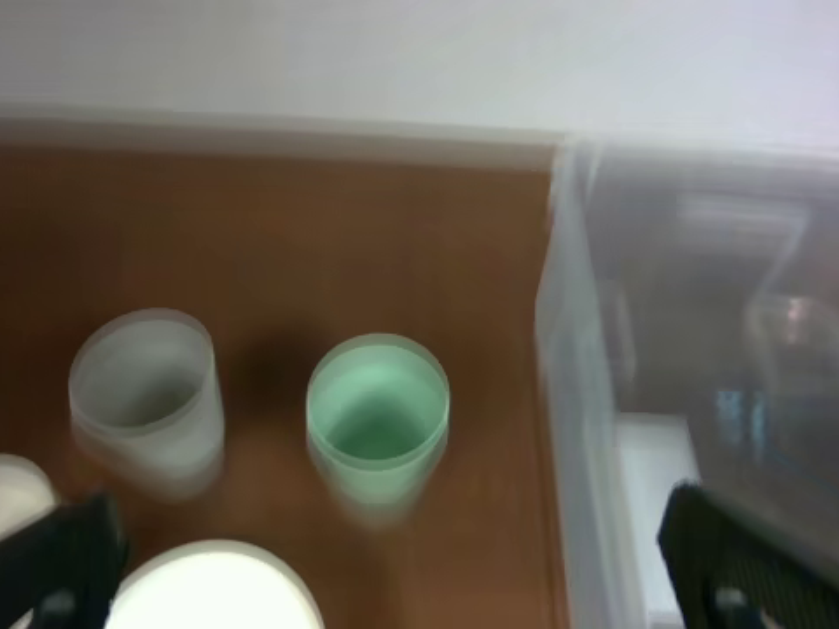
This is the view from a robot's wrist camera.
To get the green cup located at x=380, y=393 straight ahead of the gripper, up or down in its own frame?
down

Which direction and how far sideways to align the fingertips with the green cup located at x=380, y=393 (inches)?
0.5in to the left

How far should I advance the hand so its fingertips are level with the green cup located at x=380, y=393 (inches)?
about 9.3in

